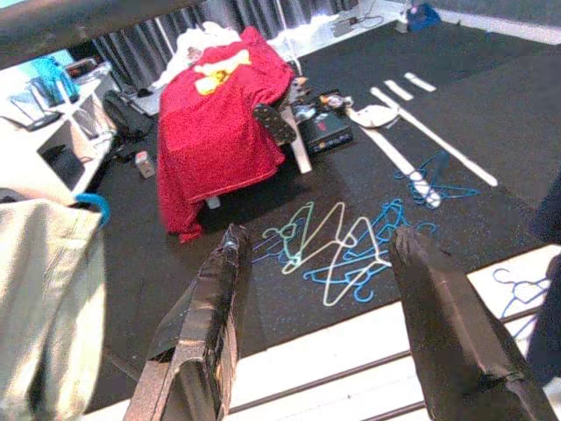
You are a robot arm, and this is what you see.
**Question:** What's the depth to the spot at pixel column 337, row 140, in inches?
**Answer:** 63.8

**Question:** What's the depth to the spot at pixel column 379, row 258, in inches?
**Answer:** 42.9

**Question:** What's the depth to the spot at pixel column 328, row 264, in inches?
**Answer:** 44.6

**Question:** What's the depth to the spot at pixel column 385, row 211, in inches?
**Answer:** 48.5

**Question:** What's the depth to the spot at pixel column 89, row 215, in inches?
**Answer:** 12.0

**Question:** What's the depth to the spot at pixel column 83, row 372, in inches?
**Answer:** 12.0

